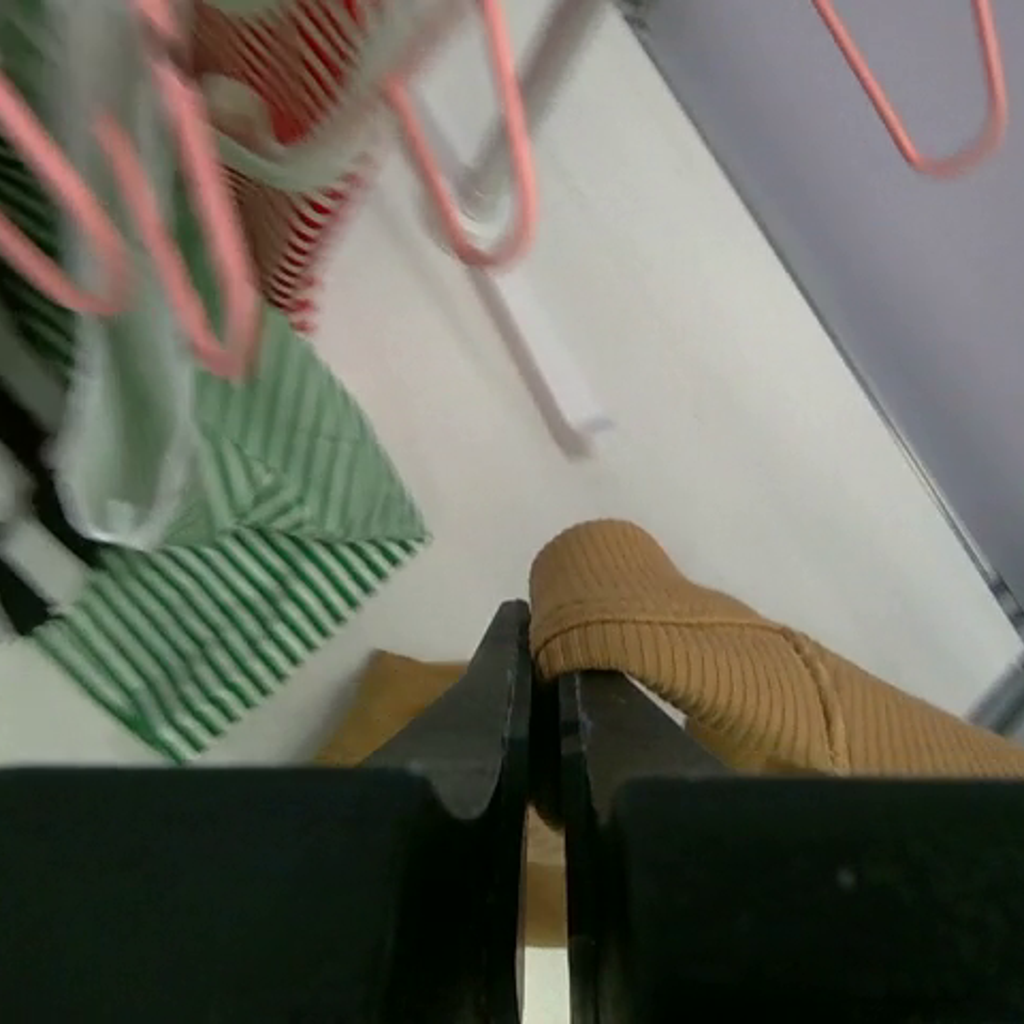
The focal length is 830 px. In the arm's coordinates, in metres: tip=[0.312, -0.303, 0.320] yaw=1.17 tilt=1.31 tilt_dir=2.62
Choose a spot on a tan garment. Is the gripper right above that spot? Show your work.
Tan garment: at (734, 694)
Where the gripper would land: (553, 627)
Gap right in the picture ≈ 0.015 m
Gap up in the picture ≈ -0.017 m
Picture right, in the arm's axes = (cos(yaw), sin(yaw)) = (cos(1.17), sin(1.17)) = (0.390, 0.921)
Picture up, in the arm's axes = (-sin(yaw), cos(yaw)) = (-0.921, 0.390)
Move = gap right * picture right + gap up * picture up = 0.015 * (0.390, 0.921) + (-0.017) * (-0.921, 0.390) = (0.022, 0.007) m
New position = tip + move = (0.312, -0.303) + (0.022, 0.007) = (0.334, -0.296) m
Distance to move = sqrt(0.022^2 + 0.007^2) = 0.023 m
Lined up (within 0.02 m)? 0.023 >= 0.02, so no
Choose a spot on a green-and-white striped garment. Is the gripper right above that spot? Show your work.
Green-and-white striped garment: at (297, 521)
Where the gripper would land: (553, 627)
Gap right in the picture ≈ -0.022 m
Gap up in the picture ≈ 0.105 m
Picture right, in the arm's axes = (cos(yaw), sin(yaw)) = (cos(1.17), sin(1.17)) = (0.390, 0.921)
Picture up, in the arm's axes = (-sin(yaw), cos(yaw)) = (-0.921, 0.390)
Move = gap right * picture right + gap up * picture up = -0.022 * (0.390, 0.921) + 0.105 * (-0.921, 0.390) = (-0.105, 0.021) m
New position = tip + move = (0.312, -0.303) + (-0.105, 0.021) = (0.207, -0.282) m
Distance to move = sqrt((-0.105)^2 + 0.021^2) = 0.107 m
Lined up (within 0.02 m)? 0.107 >= 0.02, so no
